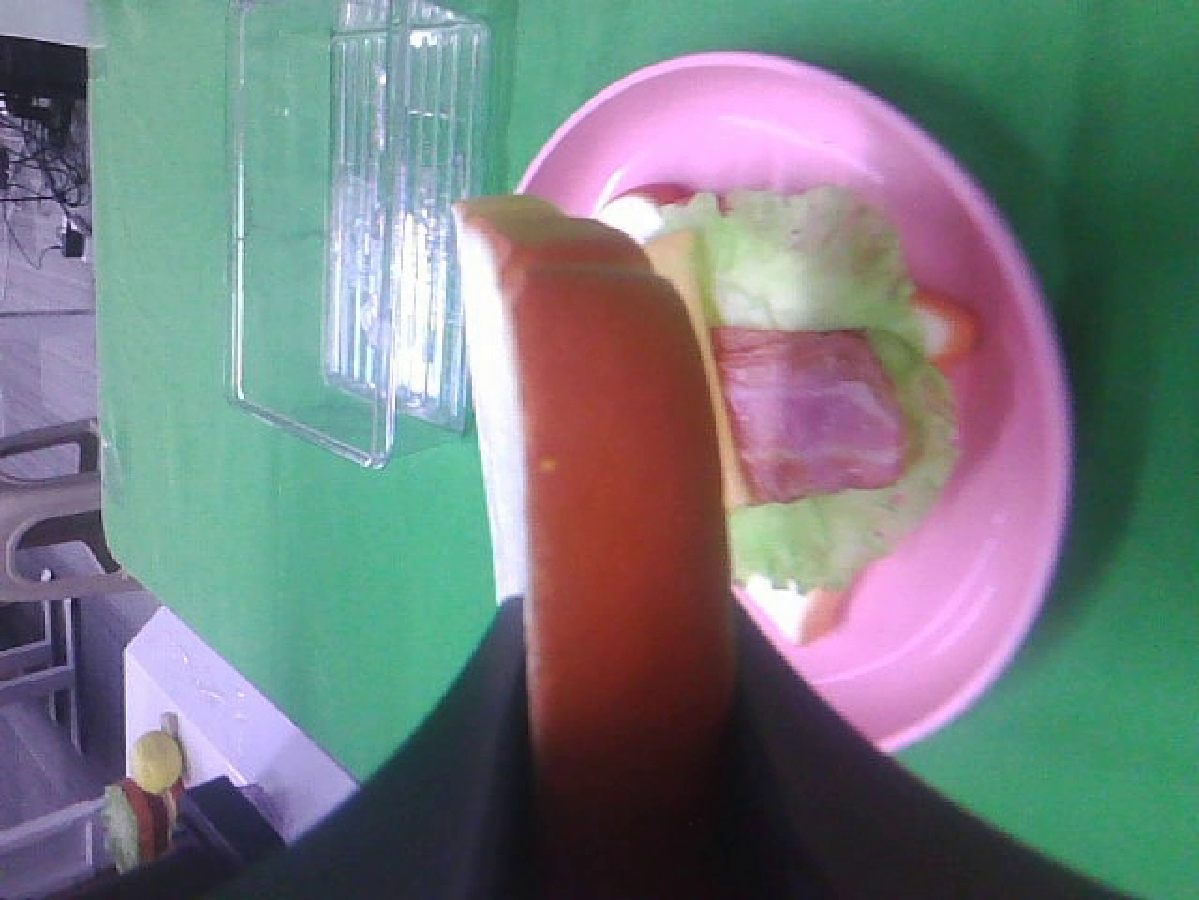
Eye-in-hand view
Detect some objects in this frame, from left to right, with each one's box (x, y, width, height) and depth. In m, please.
- clear plastic container: [0, 799, 111, 99], 1.498 m
- clear plastic container: [230, 0, 261, 467], 0.443 m
- pink plate: [519, 52, 551, 698], 0.261 m
- green lettuce leaf: [663, 186, 294, 403], 0.256 m
- pink ham slice: [712, 328, 195, 174], 0.252 m

